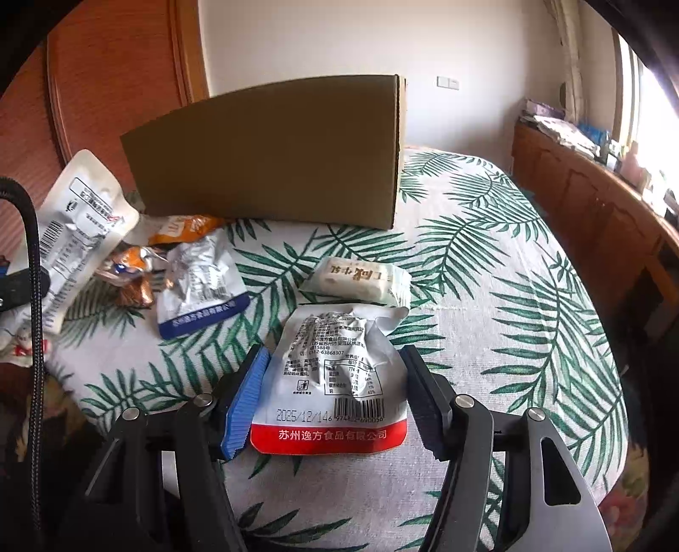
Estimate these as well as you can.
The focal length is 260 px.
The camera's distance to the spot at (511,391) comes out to 10.2 centimetres.
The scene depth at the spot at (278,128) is 16.3 centimetres.
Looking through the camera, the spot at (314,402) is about 9.5 centimetres away.
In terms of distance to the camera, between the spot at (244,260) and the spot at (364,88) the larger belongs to the spot at (244,260).
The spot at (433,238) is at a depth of 19.7 centimetres.
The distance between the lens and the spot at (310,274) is 17.5 centimetres.
